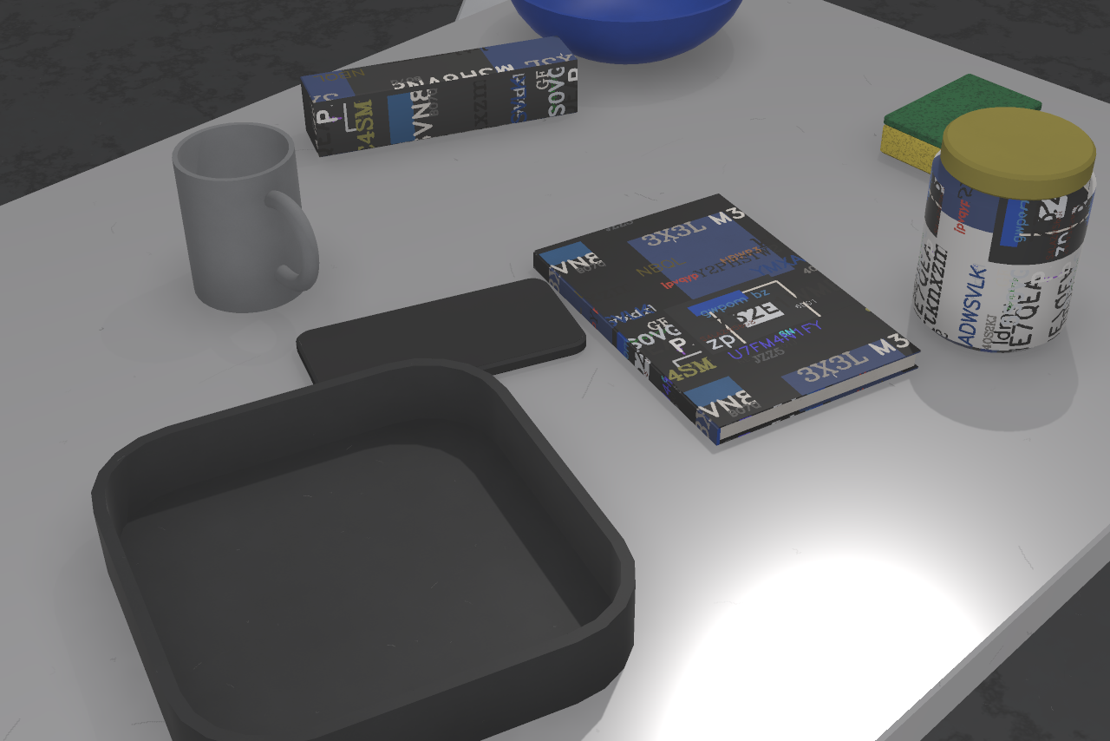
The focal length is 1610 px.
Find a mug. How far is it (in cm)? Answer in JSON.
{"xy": [244, 217], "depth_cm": 88.9}
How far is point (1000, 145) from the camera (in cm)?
84.7
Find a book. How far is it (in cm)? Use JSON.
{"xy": [723, 316], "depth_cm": 89.9}
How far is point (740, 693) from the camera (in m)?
0.691
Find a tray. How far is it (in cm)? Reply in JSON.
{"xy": [364, 564], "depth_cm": 75.3}
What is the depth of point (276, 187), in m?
0.890
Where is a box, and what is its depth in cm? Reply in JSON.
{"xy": [439, 95], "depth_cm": 107.6}
